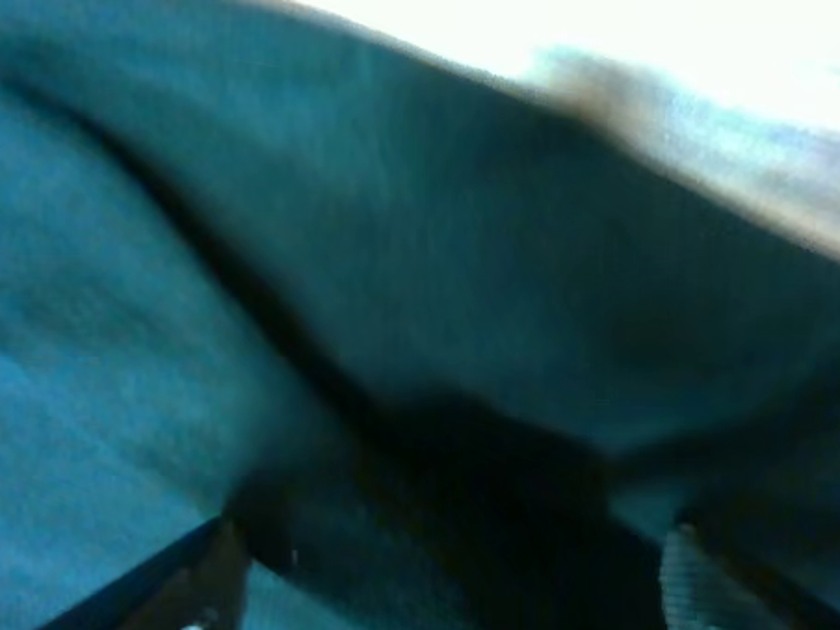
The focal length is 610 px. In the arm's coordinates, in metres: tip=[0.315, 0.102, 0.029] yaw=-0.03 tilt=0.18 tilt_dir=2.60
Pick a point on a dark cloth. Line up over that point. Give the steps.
Dark cloth: at (255, 257)
Spot straight below the gripper: (477, 455)
Error right in the picture ~ -0.043 m
Error up in the picture ~ 0.040 m
Picture right, in the arm's axes = (cos(yaw), sin(yaw)) = (cos(-0.03), sin(-0.03)) = (1.000, -0.030)
Picture up, in the arm's axes = (-sin(yaw), cos(yaw)) = (0.030, 1.000)
Move = error right * picture right + error up * picture up = -0.043 * (1.000, -0.030) + 0.040 * (0.030, 1.000) = (-0.042, 0.041) m
New position = tip + move = (0.315, 0.102) + (-0.042, 0.041) = (0.273, 0.143) m
Distance to move = sqrt((-0.042)**2 + 0.041**2) = 0.059 m
Lined up before the move (within 0.02 m)? 0.059 >= 0.02, so no
